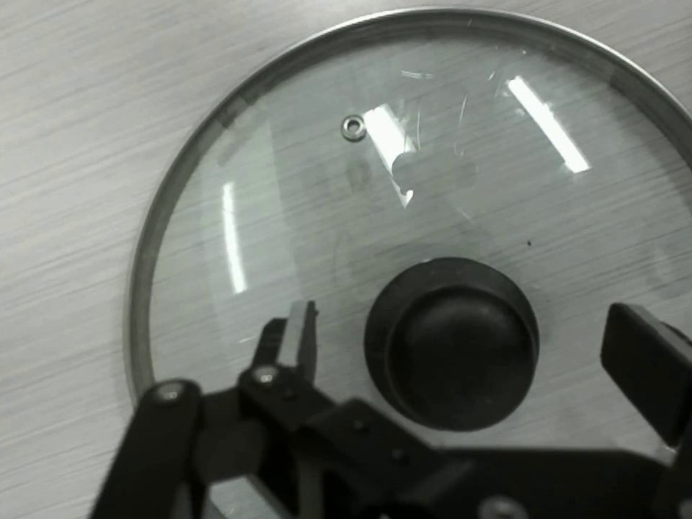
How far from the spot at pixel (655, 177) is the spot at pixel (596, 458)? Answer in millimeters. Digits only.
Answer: 159
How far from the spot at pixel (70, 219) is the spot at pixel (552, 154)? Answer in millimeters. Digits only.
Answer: 205
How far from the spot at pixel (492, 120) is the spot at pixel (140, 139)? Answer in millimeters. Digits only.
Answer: 147
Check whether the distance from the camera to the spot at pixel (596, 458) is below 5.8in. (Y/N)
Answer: Y
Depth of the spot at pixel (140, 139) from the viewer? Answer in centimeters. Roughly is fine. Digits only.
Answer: 23
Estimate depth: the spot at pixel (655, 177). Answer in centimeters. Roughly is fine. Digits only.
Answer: 21
